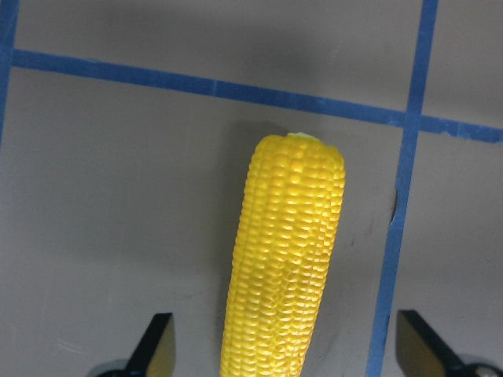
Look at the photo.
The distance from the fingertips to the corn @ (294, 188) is 6.0 cm.
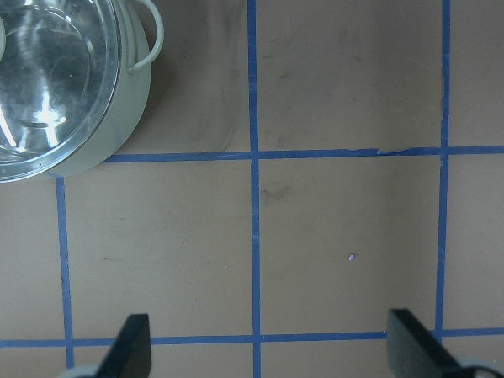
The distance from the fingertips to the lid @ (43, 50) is 36.3 cm.
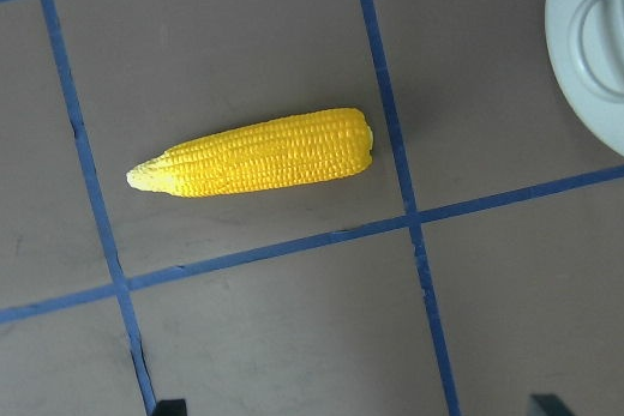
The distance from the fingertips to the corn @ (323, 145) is 25.3 cm.
